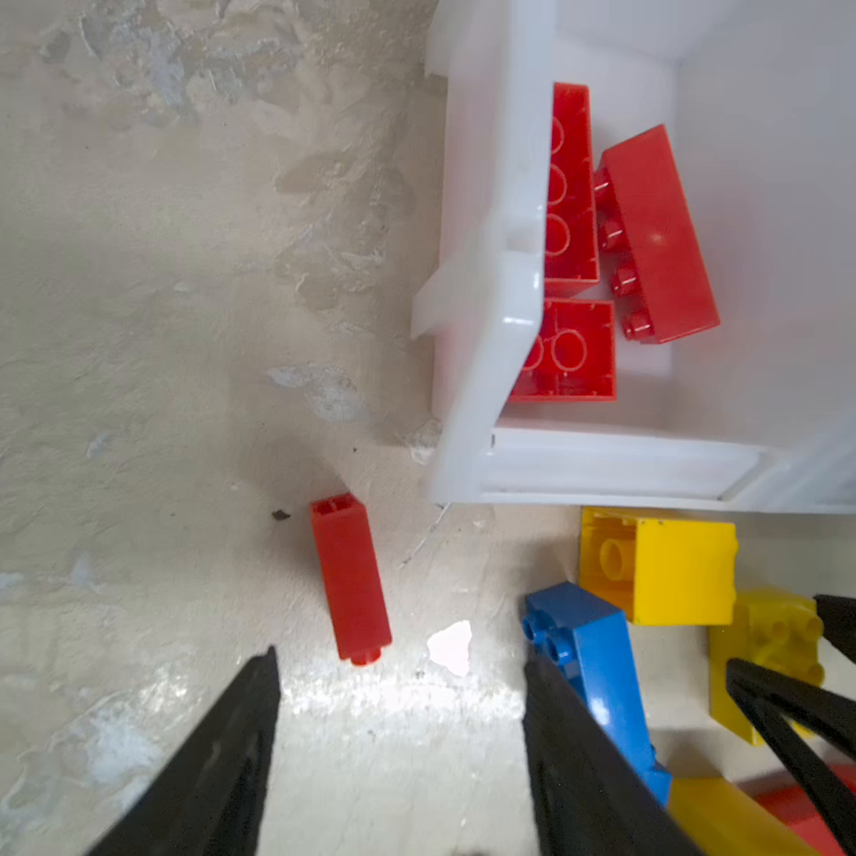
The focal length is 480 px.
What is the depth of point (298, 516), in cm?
16.2
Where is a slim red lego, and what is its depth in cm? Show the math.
Location: (348, 560)
Opposite edges: (324, 585), (379, 574)
Apparent size = √((379 − 324)² + (585 − 574)²) = 56 px
Physical size ≈ 1.5 cm
Distance from the camera = focal length × physical size / apparent size = 480 × 1.5 / 56 = 12.9 cm
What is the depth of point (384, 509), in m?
0.169
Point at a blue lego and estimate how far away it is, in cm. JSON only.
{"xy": [576, 631], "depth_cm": 14.9}
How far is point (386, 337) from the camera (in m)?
0.171
